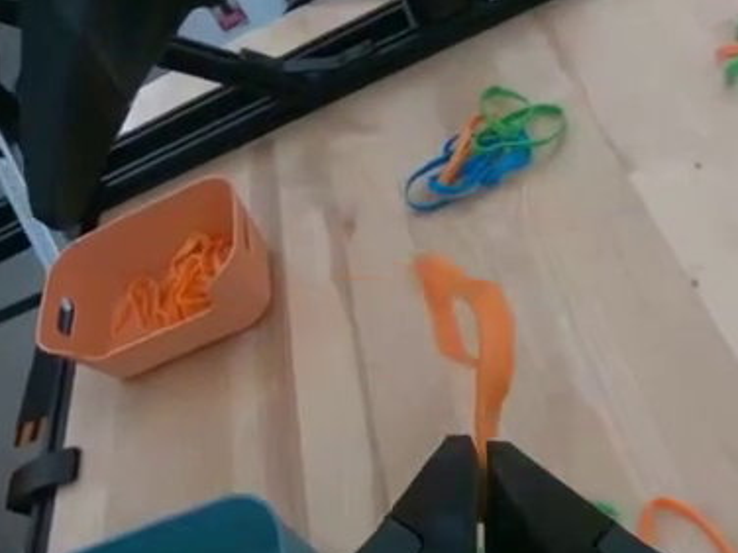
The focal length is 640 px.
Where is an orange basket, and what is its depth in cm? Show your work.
Location: (124, 251)
Edge pixels: (38, 339), (260, 236)
Apparent size = √((260 - 38)² + (339 - 236)²) = 245 px
True size ≈ 16.2 cm
Depth = focal length · true size / apparent size = 640 · 16.2 / 245 = 42.3 cm
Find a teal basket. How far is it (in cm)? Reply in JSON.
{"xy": [220, 550], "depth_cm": 32.5}
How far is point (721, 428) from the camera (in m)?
0.291
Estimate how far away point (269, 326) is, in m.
0.430
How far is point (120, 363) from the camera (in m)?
0.425
